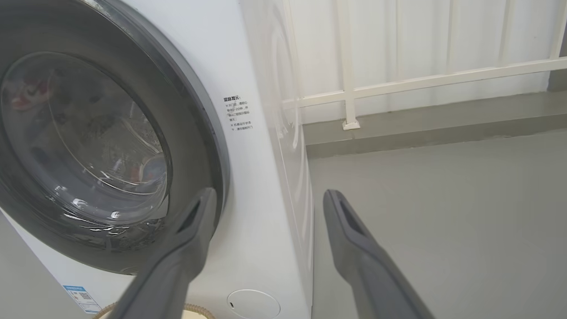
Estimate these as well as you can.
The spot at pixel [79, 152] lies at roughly 461 millimetres from the camera.
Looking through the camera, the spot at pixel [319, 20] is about 961 millimetres away.
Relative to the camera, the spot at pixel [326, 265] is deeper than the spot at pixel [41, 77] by 286 millimetres.
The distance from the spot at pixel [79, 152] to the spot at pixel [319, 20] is 858 millimetres.
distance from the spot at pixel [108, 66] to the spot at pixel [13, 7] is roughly 119 millimetres
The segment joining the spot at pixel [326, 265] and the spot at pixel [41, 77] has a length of 654 millimetres.
